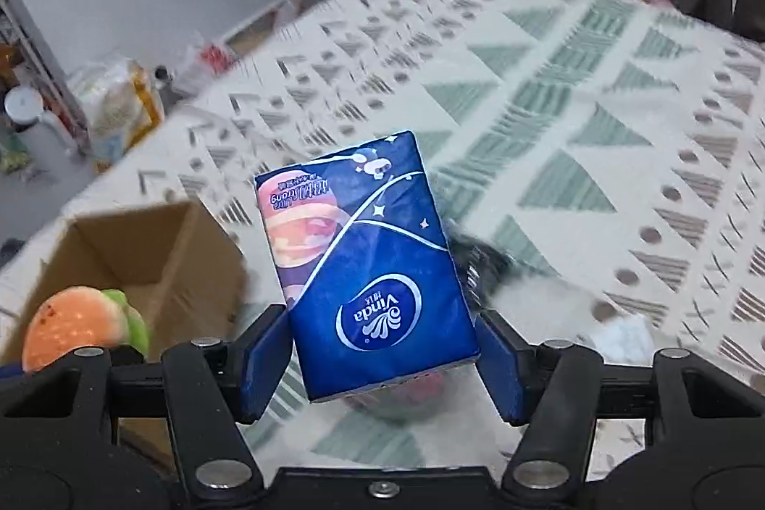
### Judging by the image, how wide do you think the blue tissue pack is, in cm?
4.4 cm

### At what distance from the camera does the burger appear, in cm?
17.2 cm

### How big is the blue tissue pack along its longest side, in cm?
6.2 cm

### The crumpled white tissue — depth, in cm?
29.7 cm

